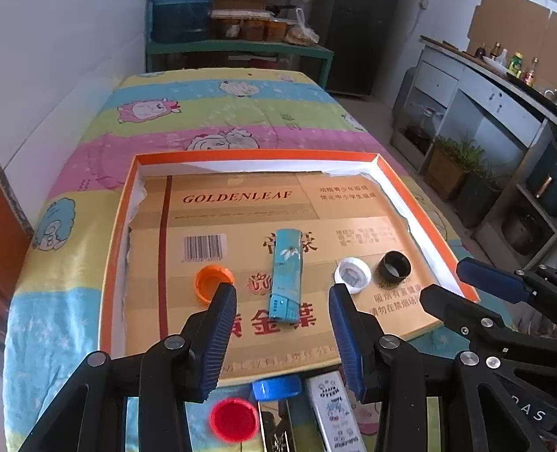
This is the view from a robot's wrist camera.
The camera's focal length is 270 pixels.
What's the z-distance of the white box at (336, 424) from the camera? Roughly 13.8 cm.
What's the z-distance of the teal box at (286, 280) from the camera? Roughly 20.5 cm.
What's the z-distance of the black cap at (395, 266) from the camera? Roughly 23.7 cm.
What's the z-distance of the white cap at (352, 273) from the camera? Roughly 22.5 cm.
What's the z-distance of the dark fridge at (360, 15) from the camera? Roughly 161.9 cm.
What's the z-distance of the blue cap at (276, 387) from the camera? Roughly 14.1 cm.
